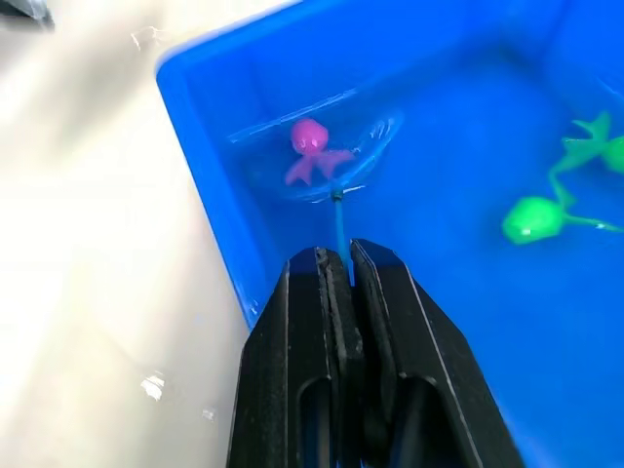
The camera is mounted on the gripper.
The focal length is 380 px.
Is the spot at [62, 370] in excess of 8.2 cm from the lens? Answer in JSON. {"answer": true}
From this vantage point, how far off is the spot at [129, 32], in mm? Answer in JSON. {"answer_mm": 336}
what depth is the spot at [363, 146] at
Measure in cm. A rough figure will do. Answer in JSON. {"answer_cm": 20}
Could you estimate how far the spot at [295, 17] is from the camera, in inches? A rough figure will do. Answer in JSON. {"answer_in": 7}
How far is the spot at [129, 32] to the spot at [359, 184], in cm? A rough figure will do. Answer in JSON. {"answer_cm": 28}
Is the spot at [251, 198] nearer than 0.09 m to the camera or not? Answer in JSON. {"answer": false}
